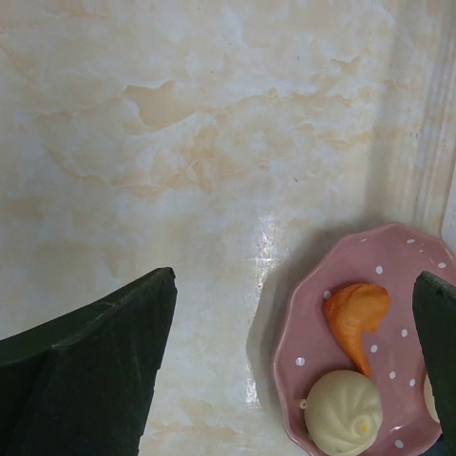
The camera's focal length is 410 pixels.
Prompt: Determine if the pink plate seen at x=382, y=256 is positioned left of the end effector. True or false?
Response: False.

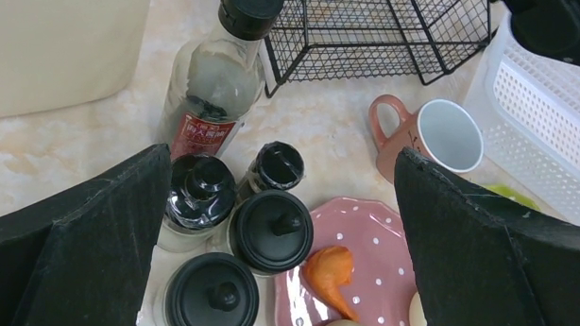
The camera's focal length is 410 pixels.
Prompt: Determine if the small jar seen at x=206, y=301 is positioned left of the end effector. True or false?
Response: True.

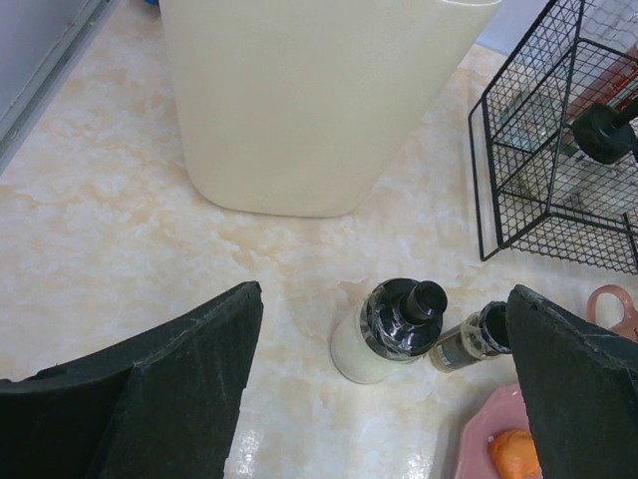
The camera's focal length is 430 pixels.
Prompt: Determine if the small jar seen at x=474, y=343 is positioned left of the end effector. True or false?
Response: False.

